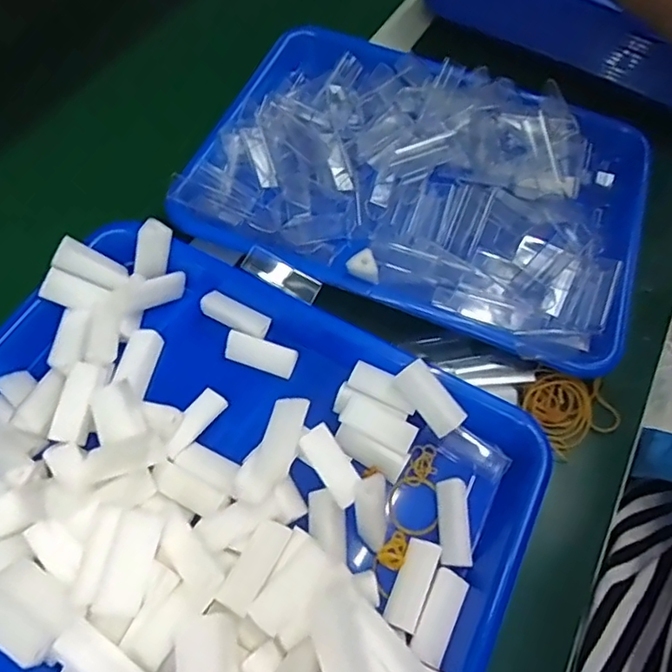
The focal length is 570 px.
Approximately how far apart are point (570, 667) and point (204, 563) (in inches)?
7.96

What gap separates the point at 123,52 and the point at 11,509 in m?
1.39

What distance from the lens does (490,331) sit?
14.57 inches

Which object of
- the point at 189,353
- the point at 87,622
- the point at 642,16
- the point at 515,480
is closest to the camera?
the point at 87,622

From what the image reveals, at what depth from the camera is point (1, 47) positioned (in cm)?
131.7

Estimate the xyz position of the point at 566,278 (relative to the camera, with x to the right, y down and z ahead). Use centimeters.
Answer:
(16.6, -4.2, 40.6)

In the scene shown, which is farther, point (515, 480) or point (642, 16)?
point (642, 16)

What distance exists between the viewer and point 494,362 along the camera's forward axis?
1.231 ft

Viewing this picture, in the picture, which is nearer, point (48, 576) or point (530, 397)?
point (48, 576)

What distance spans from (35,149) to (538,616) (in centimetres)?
155.8

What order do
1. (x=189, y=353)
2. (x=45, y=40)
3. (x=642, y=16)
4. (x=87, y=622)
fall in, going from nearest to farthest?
(x=87, y=622) < (x=189, y=353) < (x=642, y=16) < (x=45, y=40)

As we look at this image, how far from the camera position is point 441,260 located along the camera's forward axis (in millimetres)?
402

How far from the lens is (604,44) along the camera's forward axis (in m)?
0.48

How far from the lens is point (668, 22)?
43.8cm

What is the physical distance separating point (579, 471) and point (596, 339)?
0.12 meters

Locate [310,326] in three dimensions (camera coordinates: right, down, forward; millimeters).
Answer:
(-17, -7, 371)

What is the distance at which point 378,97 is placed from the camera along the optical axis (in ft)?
1.47

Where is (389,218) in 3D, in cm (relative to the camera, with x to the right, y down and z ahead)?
(4.0, -8.9, 42.4)

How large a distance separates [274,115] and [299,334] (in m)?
0.18

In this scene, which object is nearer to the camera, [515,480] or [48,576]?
[48,576]

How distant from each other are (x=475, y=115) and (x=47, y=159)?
1.39 metres

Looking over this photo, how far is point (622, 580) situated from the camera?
32.0cm

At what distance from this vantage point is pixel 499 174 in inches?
17.05
